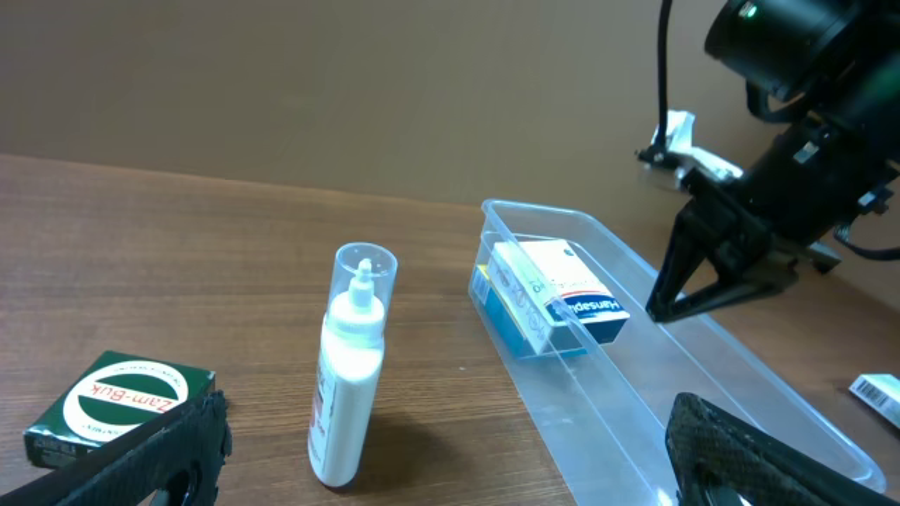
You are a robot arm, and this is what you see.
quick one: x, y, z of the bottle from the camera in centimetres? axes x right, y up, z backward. (-4.6, -4.3, -21.5)
